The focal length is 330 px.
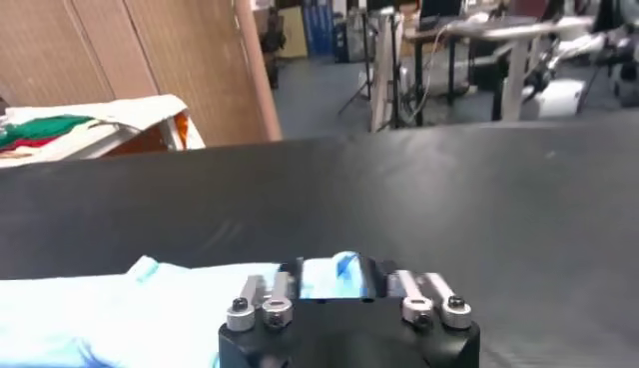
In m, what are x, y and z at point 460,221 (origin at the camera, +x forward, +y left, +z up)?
(0.298, -0.127, -0.029)

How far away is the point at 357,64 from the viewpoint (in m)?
5.303

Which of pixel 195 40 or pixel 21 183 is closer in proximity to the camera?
pixel 21 183

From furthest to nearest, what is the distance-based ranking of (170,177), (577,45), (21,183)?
(577,45), (21,183), (170,177)

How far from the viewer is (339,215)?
1.101ft

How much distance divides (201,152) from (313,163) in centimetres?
22.7

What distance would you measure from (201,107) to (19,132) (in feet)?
3.719

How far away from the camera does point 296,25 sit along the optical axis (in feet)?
19.737

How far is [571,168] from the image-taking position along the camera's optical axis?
34.4 cm

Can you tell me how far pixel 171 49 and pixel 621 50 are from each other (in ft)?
6.028

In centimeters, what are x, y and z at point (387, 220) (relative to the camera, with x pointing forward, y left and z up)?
(31.6, -6.4, -2.9)

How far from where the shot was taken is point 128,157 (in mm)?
605

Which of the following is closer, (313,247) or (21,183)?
(313,247)

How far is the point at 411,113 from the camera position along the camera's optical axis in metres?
2.246

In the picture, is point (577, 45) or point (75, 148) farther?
point (577, 45)

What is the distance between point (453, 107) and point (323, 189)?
116.22 inches

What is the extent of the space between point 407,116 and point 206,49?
1339mm

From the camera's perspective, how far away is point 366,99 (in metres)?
3.565

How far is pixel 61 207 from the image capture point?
462mm

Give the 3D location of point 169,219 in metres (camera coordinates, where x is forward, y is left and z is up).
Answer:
(0.385, 0.179, -0.035)

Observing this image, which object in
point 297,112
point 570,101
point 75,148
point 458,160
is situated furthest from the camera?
point 297,112

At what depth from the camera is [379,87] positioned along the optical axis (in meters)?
2.372

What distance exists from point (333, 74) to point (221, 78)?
342.5 centimetres
